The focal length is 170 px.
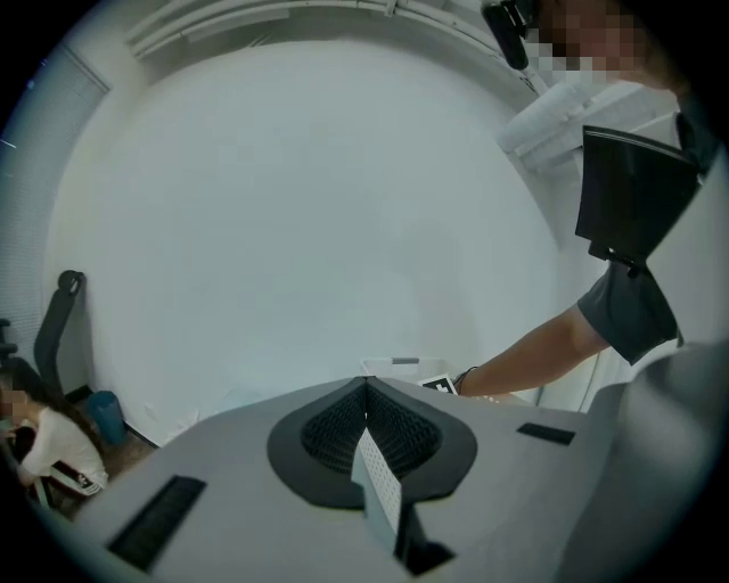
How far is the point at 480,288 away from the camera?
55.5cm

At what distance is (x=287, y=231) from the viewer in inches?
17.78

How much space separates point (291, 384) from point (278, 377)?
0.045 metres

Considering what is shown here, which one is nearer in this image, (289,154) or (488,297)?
(289,154)

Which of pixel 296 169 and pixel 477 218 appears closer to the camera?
pixel 296 169

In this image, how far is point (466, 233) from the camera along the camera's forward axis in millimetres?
536

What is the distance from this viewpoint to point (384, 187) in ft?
1.592

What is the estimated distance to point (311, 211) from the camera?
0.458 meters

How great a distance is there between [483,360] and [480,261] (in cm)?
38.9

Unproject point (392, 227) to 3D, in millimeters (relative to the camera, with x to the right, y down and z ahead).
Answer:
(81, -193, 496)

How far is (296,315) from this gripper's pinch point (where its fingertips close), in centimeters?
41.5

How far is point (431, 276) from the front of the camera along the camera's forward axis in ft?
1.716

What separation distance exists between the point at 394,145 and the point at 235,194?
546 millimetres

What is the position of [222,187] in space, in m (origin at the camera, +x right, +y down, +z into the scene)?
(-0.457, -0.334, 0.406)

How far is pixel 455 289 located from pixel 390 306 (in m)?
0.234

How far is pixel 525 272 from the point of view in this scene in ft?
1.949

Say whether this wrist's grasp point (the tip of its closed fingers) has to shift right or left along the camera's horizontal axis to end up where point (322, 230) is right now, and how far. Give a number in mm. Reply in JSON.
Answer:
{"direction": "left", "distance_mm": 129}

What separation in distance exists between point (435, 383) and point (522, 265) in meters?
0.689

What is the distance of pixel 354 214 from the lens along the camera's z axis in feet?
1.566

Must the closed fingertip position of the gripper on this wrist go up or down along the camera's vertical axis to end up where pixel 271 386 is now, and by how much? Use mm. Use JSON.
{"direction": "down", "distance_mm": 252}

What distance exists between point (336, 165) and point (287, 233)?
0.262m

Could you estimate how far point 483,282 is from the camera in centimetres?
55.6

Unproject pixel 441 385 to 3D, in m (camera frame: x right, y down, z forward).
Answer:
(0.141, 0.175, 0.281)

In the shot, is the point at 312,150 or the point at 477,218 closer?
the point at 312,150

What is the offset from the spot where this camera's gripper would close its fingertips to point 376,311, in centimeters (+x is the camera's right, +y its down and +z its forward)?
(2.5, 0.6, 39.4)
